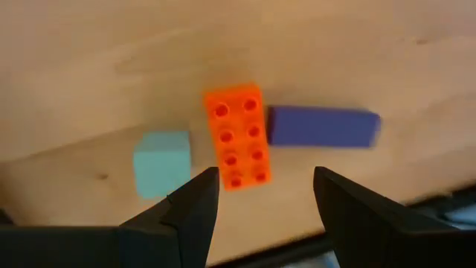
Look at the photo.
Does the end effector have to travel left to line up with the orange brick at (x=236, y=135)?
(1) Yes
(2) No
(1) Yes
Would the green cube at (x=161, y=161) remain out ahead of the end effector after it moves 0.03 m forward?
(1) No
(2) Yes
(2) Yes
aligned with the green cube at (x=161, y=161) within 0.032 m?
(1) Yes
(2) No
(2) No
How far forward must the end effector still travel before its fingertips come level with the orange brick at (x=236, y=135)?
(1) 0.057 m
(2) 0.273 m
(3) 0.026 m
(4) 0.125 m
(1) 0.057 m
